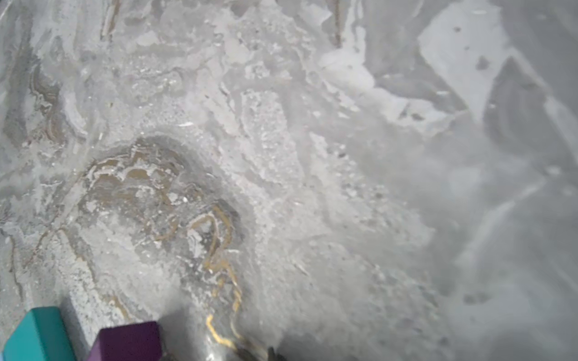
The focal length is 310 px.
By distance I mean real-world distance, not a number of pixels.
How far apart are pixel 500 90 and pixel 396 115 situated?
0.96 inches

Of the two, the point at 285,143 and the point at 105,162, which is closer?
the point at 285,143

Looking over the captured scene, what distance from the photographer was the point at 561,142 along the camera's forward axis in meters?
0.09

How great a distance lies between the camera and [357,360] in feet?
0.29

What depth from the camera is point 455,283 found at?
88mm

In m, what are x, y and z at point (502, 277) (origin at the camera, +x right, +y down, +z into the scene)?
(0.050, 0.022, 0.086)

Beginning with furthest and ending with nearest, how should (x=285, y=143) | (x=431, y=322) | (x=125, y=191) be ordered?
(x=125, y=191), (x=285, y=143), (x=431, y=322)

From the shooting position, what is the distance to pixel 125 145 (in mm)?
140

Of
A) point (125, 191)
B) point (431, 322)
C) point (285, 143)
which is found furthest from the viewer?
point (125, 191)

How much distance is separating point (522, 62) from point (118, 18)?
0.18 metres

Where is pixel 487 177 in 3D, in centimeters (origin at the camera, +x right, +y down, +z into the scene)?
(5.0, 0.0, 9.2)

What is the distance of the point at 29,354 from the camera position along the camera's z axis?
0.357ft

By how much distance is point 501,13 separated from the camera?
0.10m

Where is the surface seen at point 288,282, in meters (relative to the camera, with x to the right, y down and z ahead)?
(-0.001, 0.031, 0.100)

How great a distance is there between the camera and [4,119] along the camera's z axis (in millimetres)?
189

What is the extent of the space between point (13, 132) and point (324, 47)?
0.21 meters

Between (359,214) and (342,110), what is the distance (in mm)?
33

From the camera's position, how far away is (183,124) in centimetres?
13.0

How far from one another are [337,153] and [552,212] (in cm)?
5.2

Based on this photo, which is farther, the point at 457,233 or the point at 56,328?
the point at 56,328

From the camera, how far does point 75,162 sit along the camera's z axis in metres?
0.15

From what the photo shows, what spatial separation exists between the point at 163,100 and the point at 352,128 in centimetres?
8.7

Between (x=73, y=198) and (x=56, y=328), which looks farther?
(x=73, y=198)
